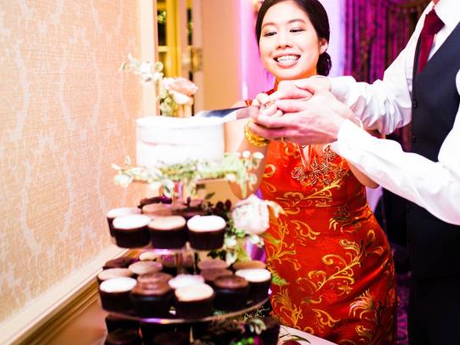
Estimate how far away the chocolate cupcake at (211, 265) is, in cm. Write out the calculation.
Opposite edges: (198, 267), (227, 264)
Physical span ≈ 5.7 cm
Span in the image = √((227 − 198)² + (267 − 264)²) = 29 px
Focal length ≈ 630 px
Distance from the camera = focal length × physical span ÷ span in the image = 630 × 5.7 ÷ 29 = 123.8 cm
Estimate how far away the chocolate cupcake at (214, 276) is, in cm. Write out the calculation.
Opposite edges: (203, 278), (232, 273)
Physical span ≈ 5.6 cm
Span in the image = √((232 − 203)² + (278 − 273)²) = 29 px
Distance from the camera = focal length × physical span ÷ span in the image = 630 × 5.6 ÷ 29 = 121.7 cm
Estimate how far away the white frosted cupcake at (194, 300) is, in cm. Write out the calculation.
Opposite edges: (174, 297), (214, 297)
Physical span ≈ 7.0 cm
Span in the image = 214 − 174 = 40 px
Distance from the camera = focal length × physical span ÷ span in the image = 630 × 7.0 ÷ 40 = 110.2 cm
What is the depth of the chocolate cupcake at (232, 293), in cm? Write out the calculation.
Opposite edges: (230, 274), (230, 312)
Physical span ≈ 6.9 cm
Span in the image = 312 − 274 = 38 px
Distance from the camera = focal length × physical span ÷ span in the image = 630 × 6.9 ÷ 38 = 114.4 cm
